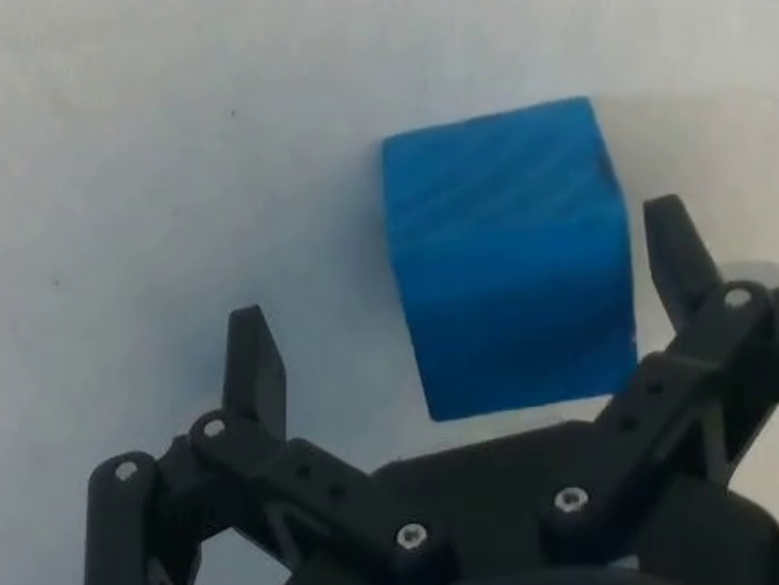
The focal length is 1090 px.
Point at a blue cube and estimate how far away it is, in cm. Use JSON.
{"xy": [506, 216], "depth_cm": 22.6}
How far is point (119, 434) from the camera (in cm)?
33.0
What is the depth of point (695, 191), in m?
0.271
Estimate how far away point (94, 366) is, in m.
0.313
